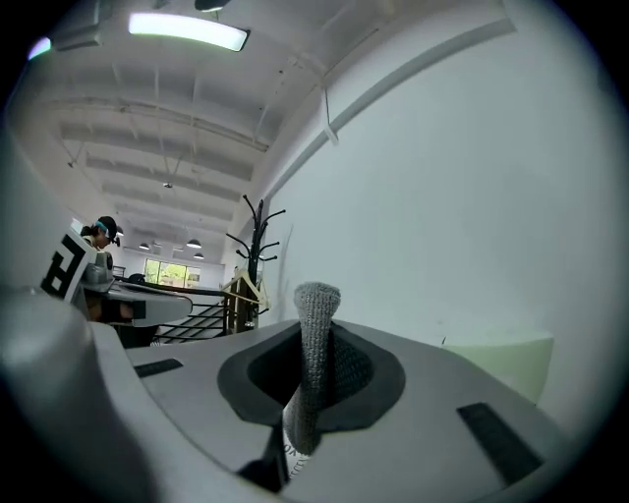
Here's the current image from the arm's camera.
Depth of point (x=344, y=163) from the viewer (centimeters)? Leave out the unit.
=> 69.0
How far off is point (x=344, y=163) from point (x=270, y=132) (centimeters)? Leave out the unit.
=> 202.8
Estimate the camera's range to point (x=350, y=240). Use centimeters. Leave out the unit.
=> 58.2
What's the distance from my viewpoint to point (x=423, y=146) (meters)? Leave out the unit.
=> 0.375
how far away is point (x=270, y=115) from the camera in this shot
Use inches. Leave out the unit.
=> 66.1
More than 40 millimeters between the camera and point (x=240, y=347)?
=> yep
